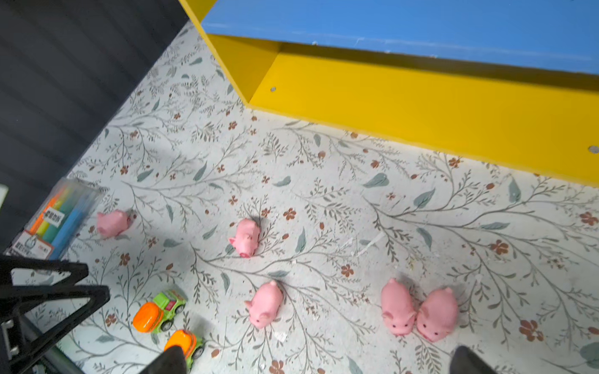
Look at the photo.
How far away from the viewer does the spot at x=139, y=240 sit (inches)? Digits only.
17.2
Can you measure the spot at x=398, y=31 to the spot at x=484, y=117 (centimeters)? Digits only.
16.8
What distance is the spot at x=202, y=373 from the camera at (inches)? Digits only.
12.6
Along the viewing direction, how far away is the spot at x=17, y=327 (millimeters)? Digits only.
228
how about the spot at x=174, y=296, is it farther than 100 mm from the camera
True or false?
True
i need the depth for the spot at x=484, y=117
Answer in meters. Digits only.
0.343
